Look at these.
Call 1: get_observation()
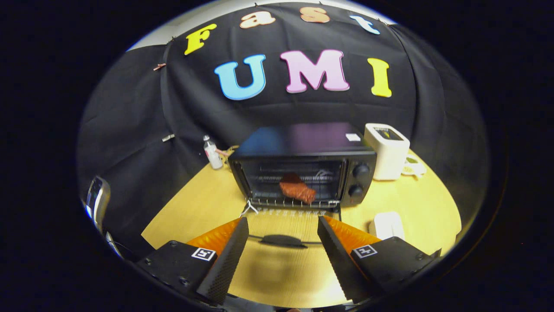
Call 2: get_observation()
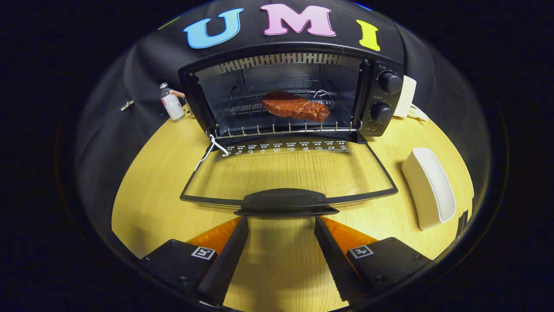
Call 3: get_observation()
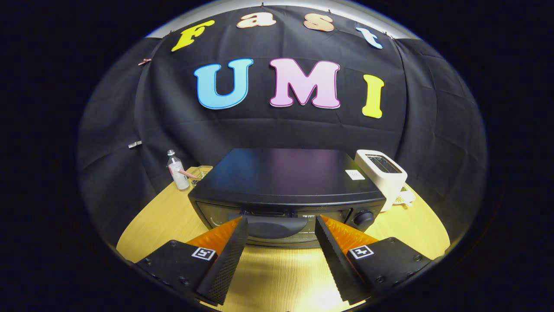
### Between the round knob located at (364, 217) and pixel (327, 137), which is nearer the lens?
round knob located at (364, 217)

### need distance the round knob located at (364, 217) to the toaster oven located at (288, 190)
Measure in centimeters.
13.6

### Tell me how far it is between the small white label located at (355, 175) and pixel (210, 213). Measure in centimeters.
27.5

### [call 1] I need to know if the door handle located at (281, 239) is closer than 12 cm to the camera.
no

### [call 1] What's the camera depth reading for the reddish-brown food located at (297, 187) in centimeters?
35.3

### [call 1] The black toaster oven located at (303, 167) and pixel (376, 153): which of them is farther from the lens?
black toaster oven located at (303, 167)

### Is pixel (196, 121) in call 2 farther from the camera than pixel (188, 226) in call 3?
yes

